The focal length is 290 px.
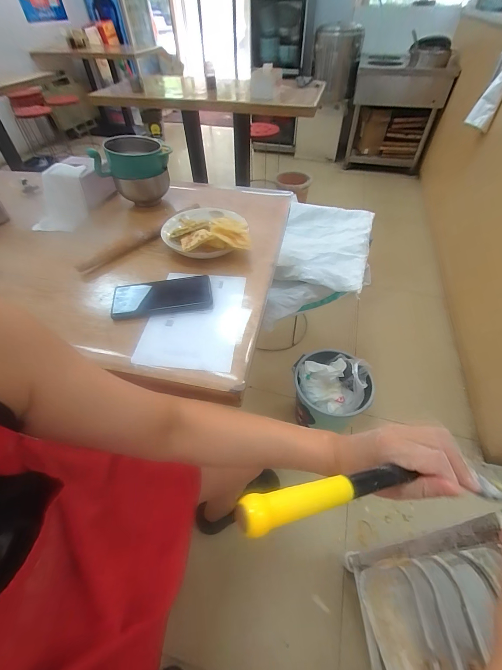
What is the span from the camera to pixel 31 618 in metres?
0.343

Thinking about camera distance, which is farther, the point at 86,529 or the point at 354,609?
the point at 354,609

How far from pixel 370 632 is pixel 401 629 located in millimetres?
71

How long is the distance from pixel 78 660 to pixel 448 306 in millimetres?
1660

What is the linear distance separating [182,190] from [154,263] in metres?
0.308

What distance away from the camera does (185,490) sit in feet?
1.718

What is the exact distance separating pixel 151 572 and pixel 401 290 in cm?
162.8

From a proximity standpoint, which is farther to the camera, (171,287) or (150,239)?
(150,239)

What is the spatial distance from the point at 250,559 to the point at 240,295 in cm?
82.9

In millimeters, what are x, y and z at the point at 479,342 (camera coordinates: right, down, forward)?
(952, 30, 1211)

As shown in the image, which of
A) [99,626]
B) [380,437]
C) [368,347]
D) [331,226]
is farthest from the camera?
[368,347]

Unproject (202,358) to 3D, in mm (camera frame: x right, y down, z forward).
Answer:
(-72, 34, 428)

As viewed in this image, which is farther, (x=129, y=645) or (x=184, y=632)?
(x=184, y=632)

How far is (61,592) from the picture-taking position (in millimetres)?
370

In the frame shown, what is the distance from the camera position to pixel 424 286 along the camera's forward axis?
1531mm

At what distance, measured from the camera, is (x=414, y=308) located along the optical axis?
151.6 cm

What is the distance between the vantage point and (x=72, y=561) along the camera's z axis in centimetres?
38.6

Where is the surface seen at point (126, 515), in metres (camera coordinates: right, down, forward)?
(-0.190, 0.276, 0.446)

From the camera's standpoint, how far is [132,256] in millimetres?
581

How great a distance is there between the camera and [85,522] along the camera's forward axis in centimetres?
40.8

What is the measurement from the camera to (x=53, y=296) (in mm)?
504

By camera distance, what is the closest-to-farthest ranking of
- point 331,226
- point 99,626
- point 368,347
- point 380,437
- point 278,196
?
point 380,437 → point 99,626 → point 278,196 → point 331,226 → point 368,347

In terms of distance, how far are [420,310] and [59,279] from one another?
5.088 ft
